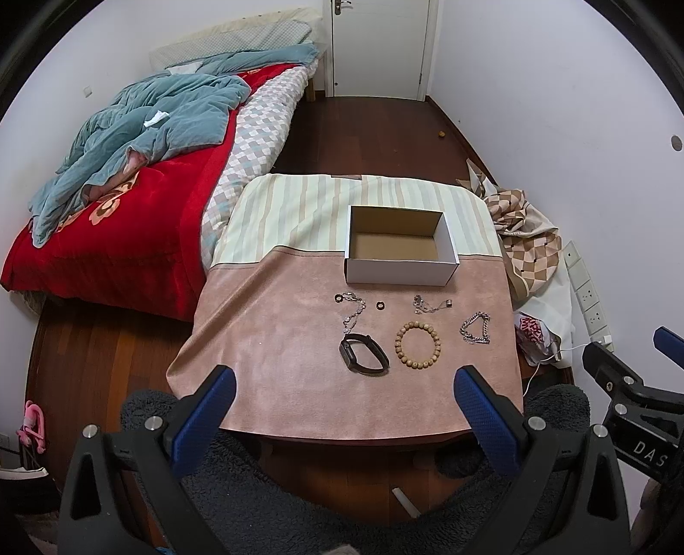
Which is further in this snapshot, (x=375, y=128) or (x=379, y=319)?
(x=375, y=128)

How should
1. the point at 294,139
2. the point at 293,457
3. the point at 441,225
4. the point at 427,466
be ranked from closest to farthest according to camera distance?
the point at 441,225 < the point at 427,466 < the point at 293,457 < the point at 294,139

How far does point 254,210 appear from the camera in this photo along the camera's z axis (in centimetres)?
54.0

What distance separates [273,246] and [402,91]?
7.658 feet

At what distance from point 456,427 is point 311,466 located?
517 millimetres

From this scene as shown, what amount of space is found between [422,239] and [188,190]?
1.723 ft

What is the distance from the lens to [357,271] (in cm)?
41.7

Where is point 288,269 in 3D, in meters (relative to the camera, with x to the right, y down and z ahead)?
(-0.093, -0.015, 0.461)

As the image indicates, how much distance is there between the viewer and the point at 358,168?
53.64 inches

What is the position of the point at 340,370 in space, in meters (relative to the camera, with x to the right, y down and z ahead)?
(-0.003, 0.136, 0.368)

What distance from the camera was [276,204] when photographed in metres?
0.55

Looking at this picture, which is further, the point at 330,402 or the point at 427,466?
the point at 427,466

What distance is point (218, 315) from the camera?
1.270ft

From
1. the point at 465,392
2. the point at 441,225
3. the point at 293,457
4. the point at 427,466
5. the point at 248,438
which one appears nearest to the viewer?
the point at 465,392

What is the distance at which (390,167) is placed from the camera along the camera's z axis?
1.38 m

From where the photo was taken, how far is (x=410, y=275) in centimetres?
42.5

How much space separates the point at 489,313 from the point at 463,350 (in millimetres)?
91

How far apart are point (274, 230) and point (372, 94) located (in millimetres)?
2236

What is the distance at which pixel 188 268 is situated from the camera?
50.5 centimetres

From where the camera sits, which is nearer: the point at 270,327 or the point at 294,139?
the point at 270,327

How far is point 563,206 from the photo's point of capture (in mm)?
726

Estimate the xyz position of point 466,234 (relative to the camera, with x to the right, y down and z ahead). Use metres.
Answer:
(0.264, -0.095, 0.513)

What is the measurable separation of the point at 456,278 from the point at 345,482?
0.64 meters
